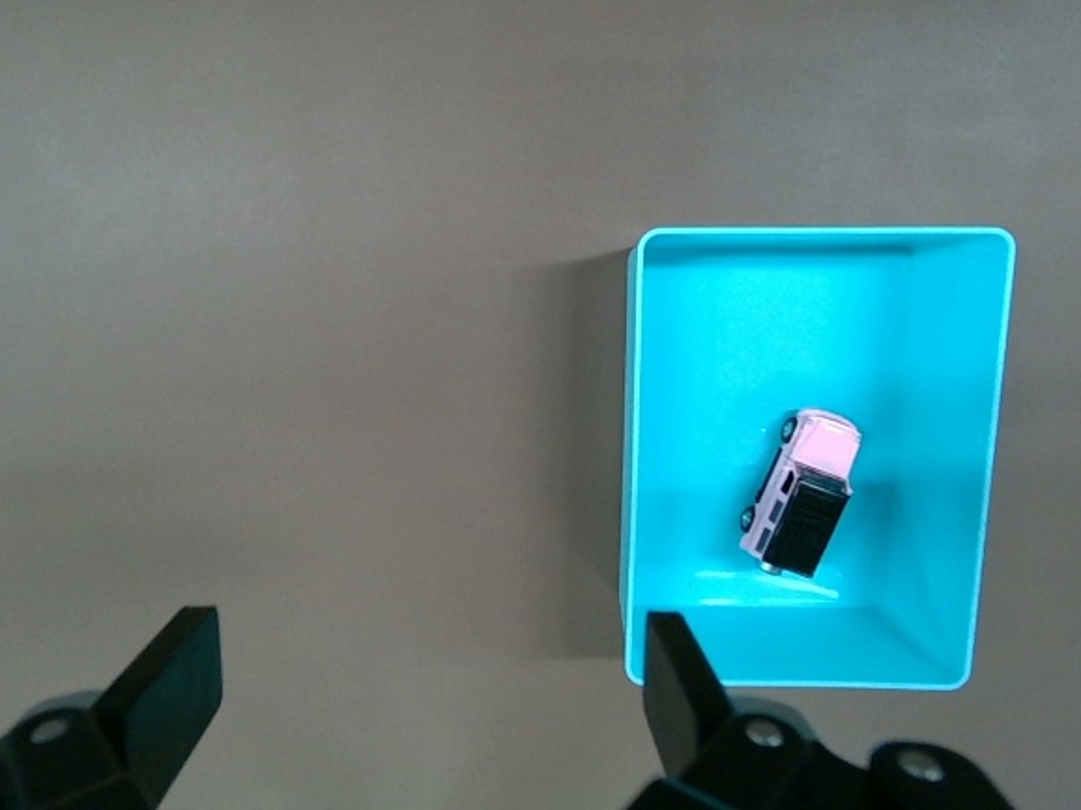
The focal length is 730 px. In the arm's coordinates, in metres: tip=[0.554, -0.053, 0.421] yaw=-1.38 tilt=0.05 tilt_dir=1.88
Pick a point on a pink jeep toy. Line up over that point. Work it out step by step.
Pink jeep toy: pixel (788, 528)
Spot straight below the gripper: (495, 374)
Offset right in the picture ≈ 0.217 m
Offset up in the picture ≈ -0.108 m
Picture right, in the arm's axes = (cos(yaw), sin(yaw)) = (cos(-1.38), sin(-1.38)) = (0.190, -0.982)
Picture up, in the arm's axes = (-sin(yaw), cos(yaw)) = (0.982, 0.190)
Move = offset right * picture right + offset up * picture up = 0.217 * (0.190, -0.982) + (-0.108) * (0.982, 0.190) = (-0.065, -0.234) m
Target = tip + move = (0.554, -0.053) + (-0.065, -0.234) = (0.489, -0.287) m
Distance to move = sqrt((-0.065)^2 + (-0.234)^2) = 0.243 m
Already lined up (within 0.02 m)? 0.243 >= 0.02, so no
